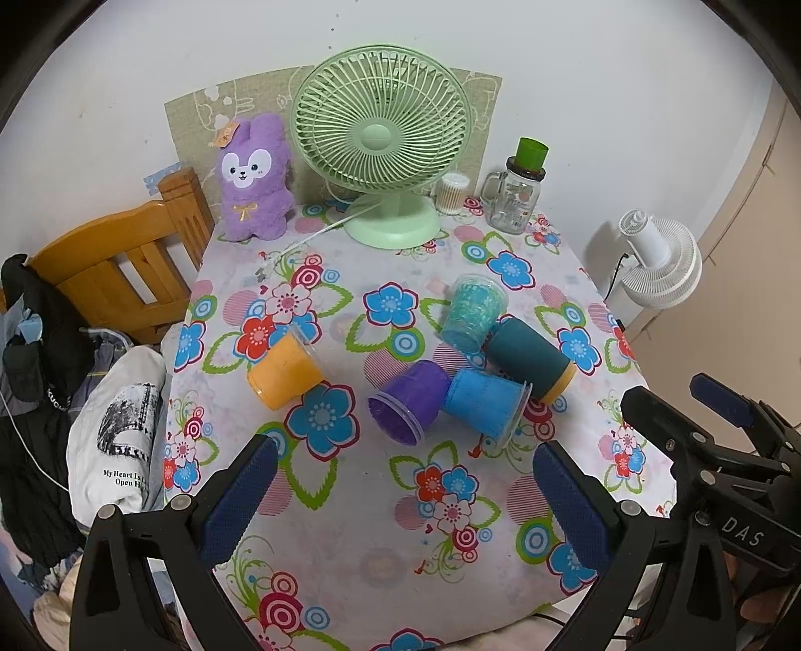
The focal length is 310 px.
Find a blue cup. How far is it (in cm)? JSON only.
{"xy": [490, 403], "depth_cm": 29.6}
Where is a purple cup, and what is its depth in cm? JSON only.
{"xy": [407, 403], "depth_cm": 28.2}
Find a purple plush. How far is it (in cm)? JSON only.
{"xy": [251, 166], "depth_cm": 38.3}
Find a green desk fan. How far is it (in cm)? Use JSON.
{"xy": [382, 120], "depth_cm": 26.6}
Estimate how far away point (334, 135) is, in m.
0.288
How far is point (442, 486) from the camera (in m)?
0.306
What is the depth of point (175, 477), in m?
0.272
